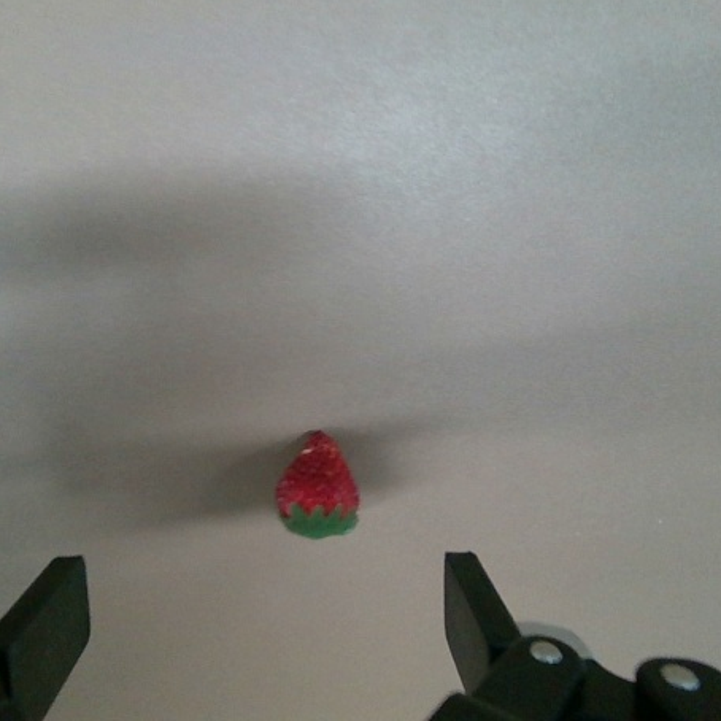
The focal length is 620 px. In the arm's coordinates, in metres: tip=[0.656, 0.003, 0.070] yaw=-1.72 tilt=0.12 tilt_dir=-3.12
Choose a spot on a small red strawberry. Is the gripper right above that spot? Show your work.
Small red strawberry: at (315, 494)
Going straight down, the gripper lands at: (273, 450)
Error right in the image ≈ 0.016 m
Error up in the image ≈ -0.010 m
Image right, in the arm's axes = (cos(yaw), sin(yaw)) = (cos(-1.72), sin(-1.72)) = (-0.149, -0.989)
Image up, in the arm's axes = (-sin(yaw), cos(yaw)) = (0.989, -0.149)
Move = error right × image right + error up × image up = 0.016 × (-0.149, -0.989) + (-0.010) × (0.989, -0.149) = (-0.012, -0.014) m
New position = tip + move = (0.656, 0.003) + (-0.012, -0.014) = (0.644, -0.011) m
Length of the move = √((-0.012)² + (-0.014)²) = 0.018 m
Lined up (within 0.02 m)? 0.018 < 0.02, so yes
